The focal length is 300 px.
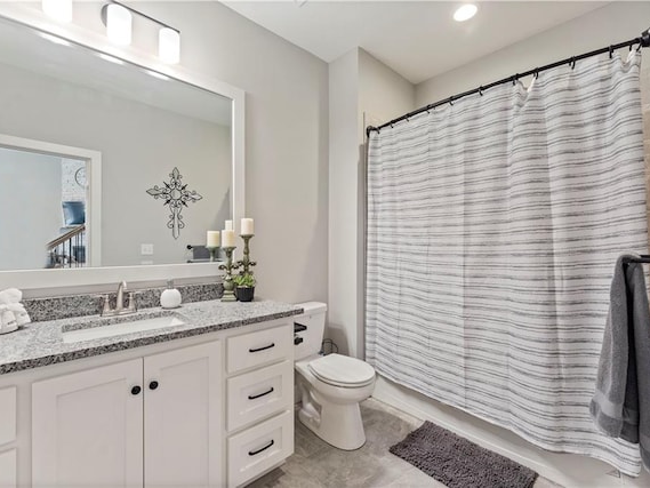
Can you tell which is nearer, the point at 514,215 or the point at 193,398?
the point at 193,398

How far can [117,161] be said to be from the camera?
1451 mm

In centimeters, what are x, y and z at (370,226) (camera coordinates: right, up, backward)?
(33, 13, -230)

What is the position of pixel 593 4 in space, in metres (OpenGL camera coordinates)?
(1.60, 1.44, -1.92)

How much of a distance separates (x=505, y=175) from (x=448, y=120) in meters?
0.49

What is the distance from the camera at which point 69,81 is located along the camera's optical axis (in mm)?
1312

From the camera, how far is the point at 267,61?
2.06 m

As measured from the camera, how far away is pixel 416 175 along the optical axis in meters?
2.06

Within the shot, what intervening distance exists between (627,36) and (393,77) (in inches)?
55.3

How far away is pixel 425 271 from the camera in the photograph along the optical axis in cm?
200

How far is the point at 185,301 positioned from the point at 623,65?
7.43 ft

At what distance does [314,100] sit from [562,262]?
189cm

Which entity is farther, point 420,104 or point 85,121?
point 420,104

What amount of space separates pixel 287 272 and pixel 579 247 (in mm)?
1605

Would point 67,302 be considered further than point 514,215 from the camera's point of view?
No

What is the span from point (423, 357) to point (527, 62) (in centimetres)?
217

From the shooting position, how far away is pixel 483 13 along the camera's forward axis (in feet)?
6.47

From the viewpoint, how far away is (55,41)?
4.19 ft

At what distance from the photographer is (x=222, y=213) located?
181 centimetres

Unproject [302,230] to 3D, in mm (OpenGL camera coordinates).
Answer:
(-177, 102, -2265)

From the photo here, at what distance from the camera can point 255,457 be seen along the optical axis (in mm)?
1364

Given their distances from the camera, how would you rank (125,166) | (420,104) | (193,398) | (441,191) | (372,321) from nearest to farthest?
(193,398) < (125,166) < (441,191) < (372,321) < (420,104)

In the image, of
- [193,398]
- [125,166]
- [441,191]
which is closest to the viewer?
[193,398]
